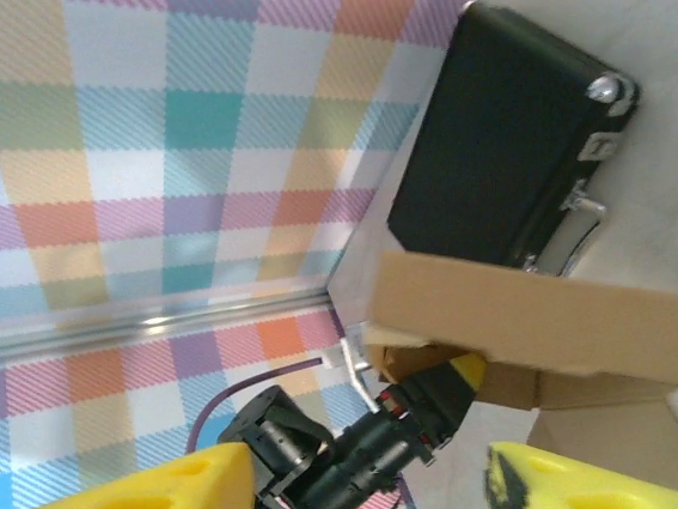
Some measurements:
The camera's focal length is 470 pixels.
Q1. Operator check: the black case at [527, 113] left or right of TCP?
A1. Right.

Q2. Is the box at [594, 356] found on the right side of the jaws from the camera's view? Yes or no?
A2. Yes.

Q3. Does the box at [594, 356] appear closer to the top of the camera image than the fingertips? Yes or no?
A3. Yes.

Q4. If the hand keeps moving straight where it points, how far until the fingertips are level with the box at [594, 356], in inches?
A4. 2.9 in.

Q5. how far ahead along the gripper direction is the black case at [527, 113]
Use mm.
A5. 392 mm.

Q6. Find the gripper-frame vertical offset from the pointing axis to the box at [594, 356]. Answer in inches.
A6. Down by 1.0 in.

